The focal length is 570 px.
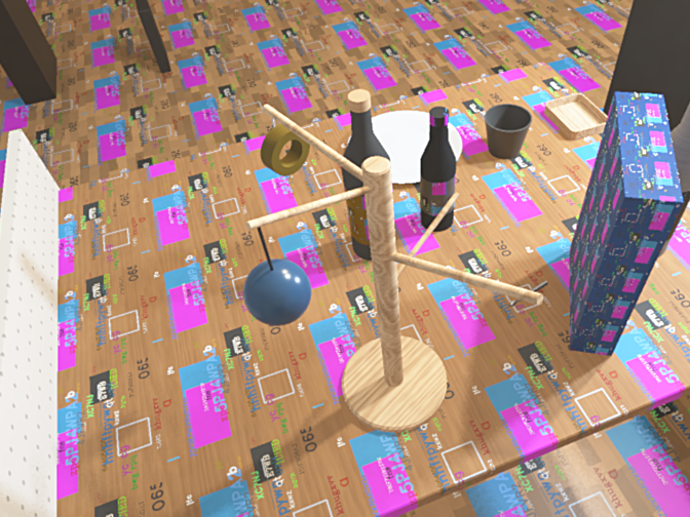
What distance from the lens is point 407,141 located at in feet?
3.860

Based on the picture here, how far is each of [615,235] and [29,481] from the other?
2.473 ft

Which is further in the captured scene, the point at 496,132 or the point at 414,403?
the point at 496,132

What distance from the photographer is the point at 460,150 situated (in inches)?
44.23

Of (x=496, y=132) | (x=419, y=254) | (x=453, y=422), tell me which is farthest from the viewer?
(x=496, y=132)

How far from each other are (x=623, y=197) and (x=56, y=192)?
1.048m

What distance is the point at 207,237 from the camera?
1.056 meters

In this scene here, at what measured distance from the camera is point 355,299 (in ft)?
3.043

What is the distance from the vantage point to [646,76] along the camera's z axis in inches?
52.32

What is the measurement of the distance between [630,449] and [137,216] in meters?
1.264

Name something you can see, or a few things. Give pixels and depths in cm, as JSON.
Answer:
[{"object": "box", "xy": [621, 221], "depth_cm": 61.5}, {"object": "tray", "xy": [575, 116], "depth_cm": 117.7}, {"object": "ball", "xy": [277, 292], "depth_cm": 47.4}]

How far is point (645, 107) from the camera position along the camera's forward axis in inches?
27.04

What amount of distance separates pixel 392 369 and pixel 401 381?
44 mm

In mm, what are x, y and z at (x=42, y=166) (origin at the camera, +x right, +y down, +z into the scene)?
(-578, -176, 1142)

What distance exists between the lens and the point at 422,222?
101.1cm

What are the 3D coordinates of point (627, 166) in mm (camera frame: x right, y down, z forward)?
(318, -103, 620)

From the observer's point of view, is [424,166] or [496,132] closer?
[424,166]

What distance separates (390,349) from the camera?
72.5 cm
